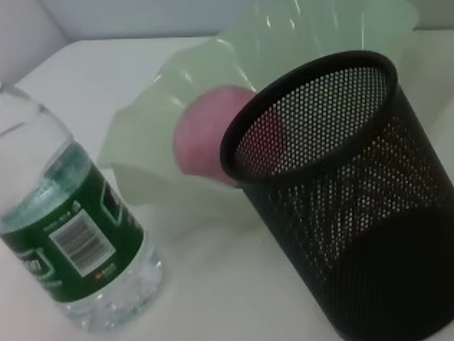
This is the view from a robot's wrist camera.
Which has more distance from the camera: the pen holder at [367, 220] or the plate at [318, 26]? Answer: plate
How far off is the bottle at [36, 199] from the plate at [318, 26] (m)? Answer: 0.229
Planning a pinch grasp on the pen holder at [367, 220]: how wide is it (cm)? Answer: 7.5
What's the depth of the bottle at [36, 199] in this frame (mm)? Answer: 438
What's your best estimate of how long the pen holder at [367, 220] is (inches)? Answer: 5.0
